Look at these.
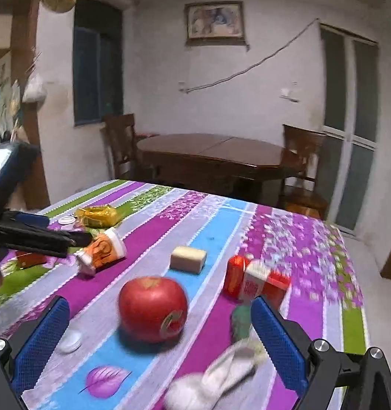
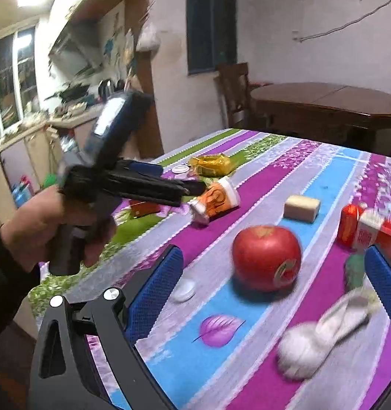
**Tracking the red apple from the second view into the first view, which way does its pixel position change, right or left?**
left

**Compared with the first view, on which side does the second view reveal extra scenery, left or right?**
left

